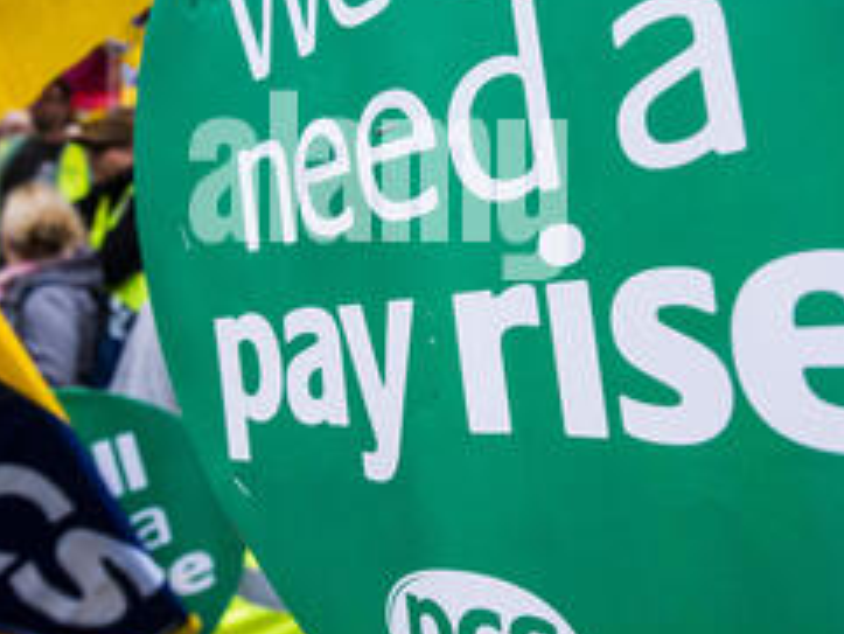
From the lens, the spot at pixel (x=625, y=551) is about 98.7cm away.
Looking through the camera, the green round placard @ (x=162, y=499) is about 186.7cm away.
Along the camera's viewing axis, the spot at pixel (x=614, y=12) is 97.6cm out.
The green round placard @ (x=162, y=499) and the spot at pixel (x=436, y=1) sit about 100.8cm from each other.
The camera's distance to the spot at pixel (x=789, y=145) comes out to 90.1cm.
